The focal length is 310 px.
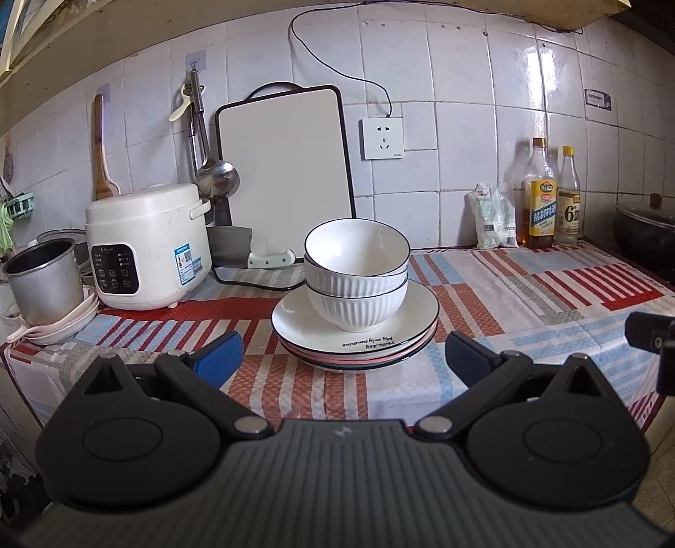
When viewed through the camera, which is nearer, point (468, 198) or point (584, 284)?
point (584, 284)

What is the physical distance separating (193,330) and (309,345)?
8.99 inches

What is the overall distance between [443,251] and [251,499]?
67.5cm

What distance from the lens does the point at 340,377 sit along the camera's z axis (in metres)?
0.328

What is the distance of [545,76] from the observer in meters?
0.553

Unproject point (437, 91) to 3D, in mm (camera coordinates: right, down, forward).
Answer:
(210, -366, 589)

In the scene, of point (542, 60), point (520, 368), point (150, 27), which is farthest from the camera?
point (542, 60)

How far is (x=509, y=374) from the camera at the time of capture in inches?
3.04

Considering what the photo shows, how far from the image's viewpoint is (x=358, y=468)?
4.8 centimetres

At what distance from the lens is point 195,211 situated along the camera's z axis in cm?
54.2

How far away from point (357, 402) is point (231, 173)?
0.495 metres

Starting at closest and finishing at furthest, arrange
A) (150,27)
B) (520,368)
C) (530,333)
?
1. (520,368)
2. (530,333)
3. (150,27)

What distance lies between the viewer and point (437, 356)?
0.342 meters

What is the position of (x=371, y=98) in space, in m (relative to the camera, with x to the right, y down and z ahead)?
(0.064, -0.342, 0.599)

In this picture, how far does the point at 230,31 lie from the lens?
53.8cm

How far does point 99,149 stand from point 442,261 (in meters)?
0.875

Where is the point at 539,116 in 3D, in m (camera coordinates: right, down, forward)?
(0.481, -0.349, 0.593)

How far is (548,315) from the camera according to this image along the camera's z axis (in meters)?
0.378

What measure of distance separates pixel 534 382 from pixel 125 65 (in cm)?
93.7

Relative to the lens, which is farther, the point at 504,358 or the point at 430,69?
the point at 430,69

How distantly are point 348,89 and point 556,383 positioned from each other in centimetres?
65.8

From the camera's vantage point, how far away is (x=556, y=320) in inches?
14.35

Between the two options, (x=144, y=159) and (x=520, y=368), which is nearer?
(x=520, y=368)
